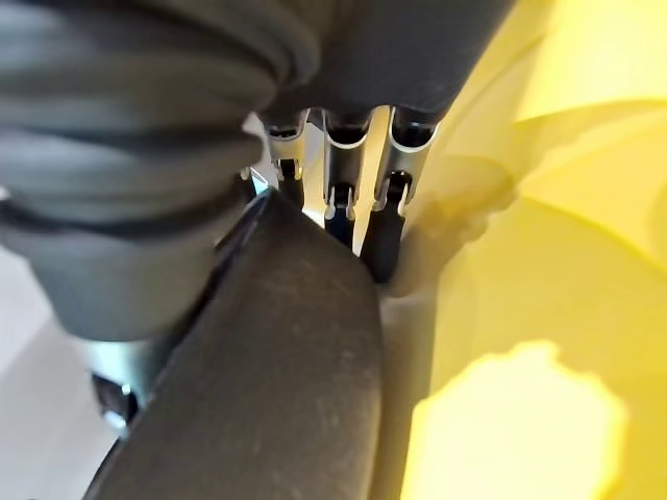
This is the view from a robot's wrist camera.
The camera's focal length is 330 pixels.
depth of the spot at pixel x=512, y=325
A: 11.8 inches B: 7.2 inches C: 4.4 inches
C

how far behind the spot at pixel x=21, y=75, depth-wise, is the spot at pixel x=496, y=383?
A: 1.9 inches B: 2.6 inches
B

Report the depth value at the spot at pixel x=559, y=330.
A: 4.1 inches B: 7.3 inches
A

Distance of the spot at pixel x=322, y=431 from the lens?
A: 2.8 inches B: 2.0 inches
A

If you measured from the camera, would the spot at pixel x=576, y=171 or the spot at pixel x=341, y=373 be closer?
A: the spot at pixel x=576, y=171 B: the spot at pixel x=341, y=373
B

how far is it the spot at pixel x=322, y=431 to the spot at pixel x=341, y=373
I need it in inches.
0.6 inches

